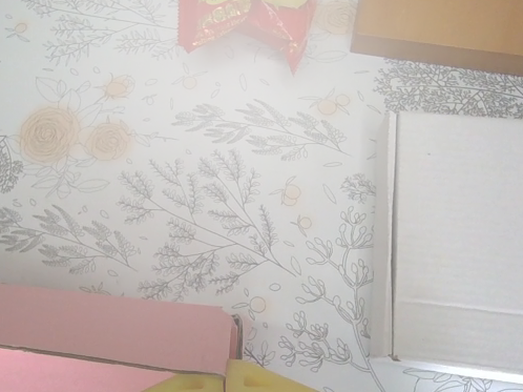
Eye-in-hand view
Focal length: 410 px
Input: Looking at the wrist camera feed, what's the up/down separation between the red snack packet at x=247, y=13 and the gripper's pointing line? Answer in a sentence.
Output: The vertical component of the red snack packet at x=247, y=13's offset from the gripper axis, in the wrist image, is 8.4 cm up.
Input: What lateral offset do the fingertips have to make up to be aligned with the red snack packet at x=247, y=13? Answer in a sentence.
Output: The lateral offset of the red snack packet at x=247, y=13 from the gripper fingertips is 1.7 cm to the right.
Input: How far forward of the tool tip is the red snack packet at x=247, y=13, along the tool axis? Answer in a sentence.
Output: The axial distance from the jaws to the red snack packet at x=247, y=13 is 19.5 cm.
